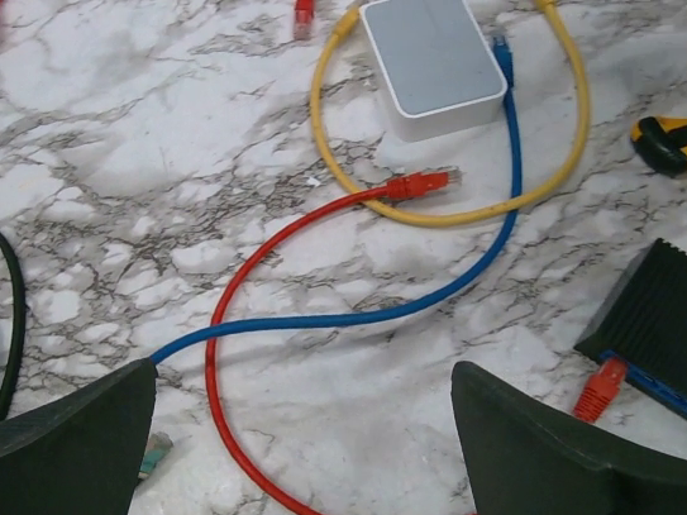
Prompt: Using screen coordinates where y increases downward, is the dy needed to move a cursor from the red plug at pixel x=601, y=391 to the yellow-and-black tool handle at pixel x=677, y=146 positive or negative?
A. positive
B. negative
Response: B

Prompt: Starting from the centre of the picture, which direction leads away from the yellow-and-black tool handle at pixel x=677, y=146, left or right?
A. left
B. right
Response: A

